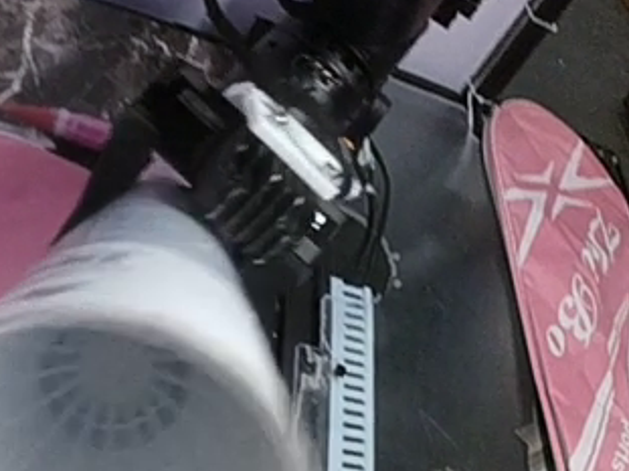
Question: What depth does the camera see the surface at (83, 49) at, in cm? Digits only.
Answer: 62.0

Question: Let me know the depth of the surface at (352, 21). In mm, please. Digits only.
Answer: 268

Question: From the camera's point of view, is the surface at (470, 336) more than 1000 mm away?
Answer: Nope.

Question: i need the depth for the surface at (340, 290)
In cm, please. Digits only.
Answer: 58.8

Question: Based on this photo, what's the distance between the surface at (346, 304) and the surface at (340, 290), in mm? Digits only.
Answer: 14

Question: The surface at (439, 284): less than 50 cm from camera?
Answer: Nope.

